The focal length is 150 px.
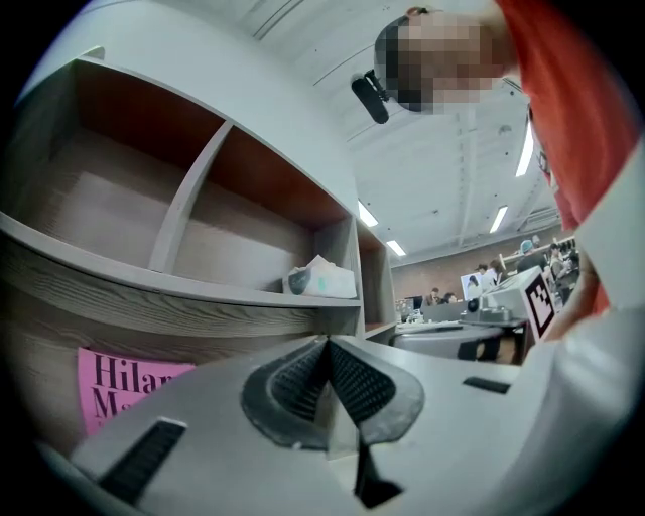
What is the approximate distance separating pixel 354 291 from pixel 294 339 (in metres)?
0.17

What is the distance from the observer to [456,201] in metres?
2.36

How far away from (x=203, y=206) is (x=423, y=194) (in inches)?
122.50

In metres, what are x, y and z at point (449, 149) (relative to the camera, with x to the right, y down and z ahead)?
(1.741, -1.502, 1.468)

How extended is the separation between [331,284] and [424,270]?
4985mm

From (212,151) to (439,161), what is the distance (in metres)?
2.73

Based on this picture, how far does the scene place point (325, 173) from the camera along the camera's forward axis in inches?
22.43

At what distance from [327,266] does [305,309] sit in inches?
5.87

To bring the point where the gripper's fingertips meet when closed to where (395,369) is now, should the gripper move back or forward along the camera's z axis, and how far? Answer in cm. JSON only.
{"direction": "back", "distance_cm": 5.3}

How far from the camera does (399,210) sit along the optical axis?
282.8 cm

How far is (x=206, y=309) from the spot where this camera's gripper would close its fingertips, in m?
0.20

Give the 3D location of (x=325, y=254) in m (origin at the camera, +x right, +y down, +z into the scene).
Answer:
(0.002, -0.008, 0.384)

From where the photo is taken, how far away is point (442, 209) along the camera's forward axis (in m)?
2.63

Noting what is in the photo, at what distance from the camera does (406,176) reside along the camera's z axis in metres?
2.06

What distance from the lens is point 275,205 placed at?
1.055 feet

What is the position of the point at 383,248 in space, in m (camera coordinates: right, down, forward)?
(0.222, -0.035, 0.546)

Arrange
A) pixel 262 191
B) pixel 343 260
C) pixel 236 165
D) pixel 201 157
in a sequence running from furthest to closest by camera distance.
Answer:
1. pixel 343 260
2. pixel 262 191
3. pixel 236 165
4. pixel 201 157

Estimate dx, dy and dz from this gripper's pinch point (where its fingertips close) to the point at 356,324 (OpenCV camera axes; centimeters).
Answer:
(5.7, 8.2, 18.0)

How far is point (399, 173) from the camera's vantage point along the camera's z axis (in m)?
2.02

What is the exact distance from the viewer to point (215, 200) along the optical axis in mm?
233

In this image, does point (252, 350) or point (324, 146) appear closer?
point (252, 350)

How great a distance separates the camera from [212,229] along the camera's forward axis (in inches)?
8.85

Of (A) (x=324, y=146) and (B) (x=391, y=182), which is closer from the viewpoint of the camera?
(A) (x=324, y=146)

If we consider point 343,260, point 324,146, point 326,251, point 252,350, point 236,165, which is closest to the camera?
point 236,165

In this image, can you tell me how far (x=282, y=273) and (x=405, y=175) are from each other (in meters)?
2.57

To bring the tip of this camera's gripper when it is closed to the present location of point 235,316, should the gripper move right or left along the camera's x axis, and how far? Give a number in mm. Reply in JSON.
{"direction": "left", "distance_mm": 153}

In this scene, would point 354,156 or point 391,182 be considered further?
point 391,182
